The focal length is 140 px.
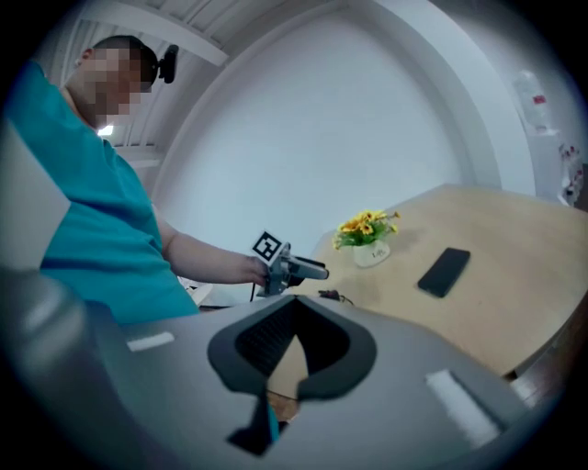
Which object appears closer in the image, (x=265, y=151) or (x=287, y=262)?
(x=287, y=262)

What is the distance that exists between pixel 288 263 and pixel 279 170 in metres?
0.93

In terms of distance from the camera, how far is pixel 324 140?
84.5 centimetres

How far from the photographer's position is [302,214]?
43.03 inches

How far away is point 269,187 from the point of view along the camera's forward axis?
44.17 inches

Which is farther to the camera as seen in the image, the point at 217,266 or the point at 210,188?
the point at 210,188

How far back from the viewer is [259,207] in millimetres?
1225

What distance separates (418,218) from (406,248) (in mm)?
243

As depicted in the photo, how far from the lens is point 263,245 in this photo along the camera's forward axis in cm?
29.9

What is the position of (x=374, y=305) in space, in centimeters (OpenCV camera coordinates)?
(18.6, 17.0, 27.3)

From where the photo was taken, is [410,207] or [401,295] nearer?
[401,295]

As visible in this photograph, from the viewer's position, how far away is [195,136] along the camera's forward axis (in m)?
1.24

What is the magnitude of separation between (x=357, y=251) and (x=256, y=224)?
1048mm

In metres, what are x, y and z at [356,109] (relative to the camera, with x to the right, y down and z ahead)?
(0.418, -0.813, 0.693)

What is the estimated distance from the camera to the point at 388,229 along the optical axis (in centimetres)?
37.5

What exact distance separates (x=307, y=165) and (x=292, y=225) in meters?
0.49

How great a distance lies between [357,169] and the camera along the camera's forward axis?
83.3 centimetres

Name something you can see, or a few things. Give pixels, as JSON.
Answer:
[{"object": "mouse", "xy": [335, 296]}]
